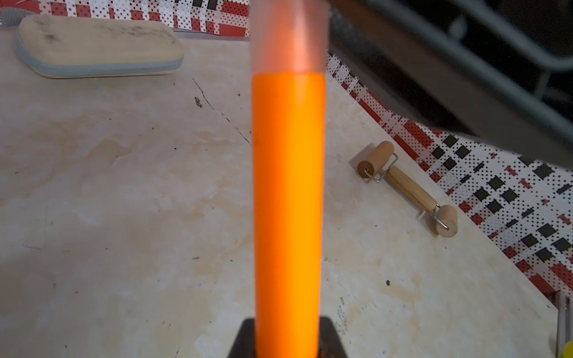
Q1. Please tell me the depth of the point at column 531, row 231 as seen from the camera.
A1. The point at column 531, row 231 sits about 57 cm away.

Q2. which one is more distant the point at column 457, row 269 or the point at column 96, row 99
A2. The more distant is the point at column 457, row 269.

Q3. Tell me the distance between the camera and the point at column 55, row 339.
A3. Looks like 21 cm.

